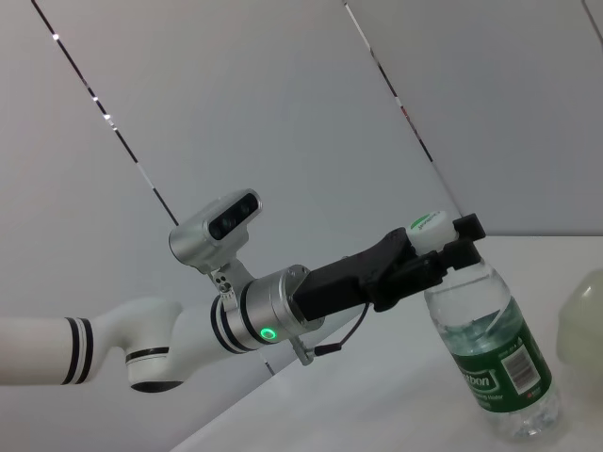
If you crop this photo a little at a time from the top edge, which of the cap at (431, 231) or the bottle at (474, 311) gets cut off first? the cap
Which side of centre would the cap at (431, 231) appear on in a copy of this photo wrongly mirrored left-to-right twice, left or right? right
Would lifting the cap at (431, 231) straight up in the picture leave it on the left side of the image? no
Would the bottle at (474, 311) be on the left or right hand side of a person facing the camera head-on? left
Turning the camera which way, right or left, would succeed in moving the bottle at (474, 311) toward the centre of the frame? right
